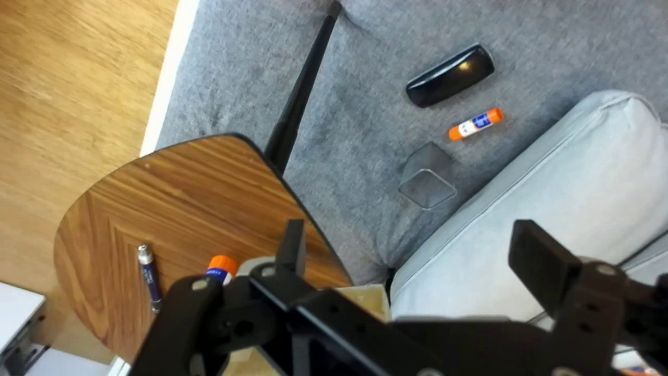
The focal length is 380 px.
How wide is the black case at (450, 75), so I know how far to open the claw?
Looks like 60 millimetres.

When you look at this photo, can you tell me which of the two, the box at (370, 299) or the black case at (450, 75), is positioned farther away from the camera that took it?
The black case.

